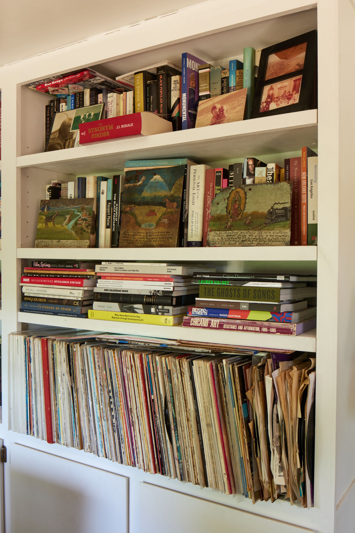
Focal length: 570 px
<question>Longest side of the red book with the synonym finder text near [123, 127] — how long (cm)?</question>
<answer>25 centimeters</answer>
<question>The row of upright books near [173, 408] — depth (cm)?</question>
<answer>151 centimeters</answer>
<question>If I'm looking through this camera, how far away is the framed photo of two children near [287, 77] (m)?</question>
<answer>1.41 meters</answer>
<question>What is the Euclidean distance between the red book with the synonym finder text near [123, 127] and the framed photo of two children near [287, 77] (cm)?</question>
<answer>46 centimeters</answer>
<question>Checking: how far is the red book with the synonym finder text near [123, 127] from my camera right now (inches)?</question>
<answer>62 inches</answer>
